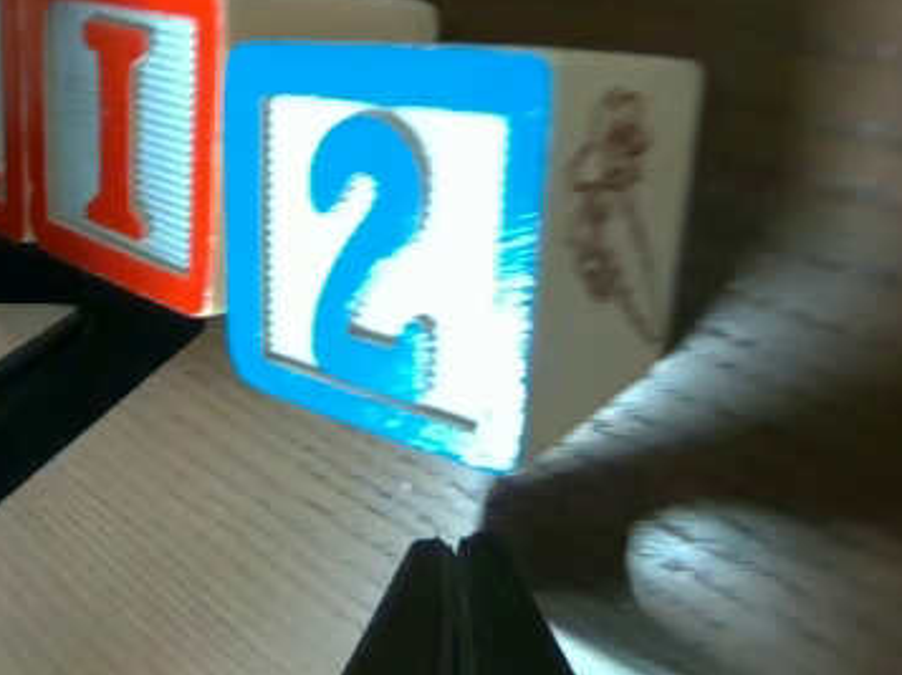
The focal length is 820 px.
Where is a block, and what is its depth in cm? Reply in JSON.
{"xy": [461, 175], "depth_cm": 5.5}
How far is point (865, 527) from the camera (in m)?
0.074
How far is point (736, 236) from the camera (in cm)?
7.5
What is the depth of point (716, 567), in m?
0.083
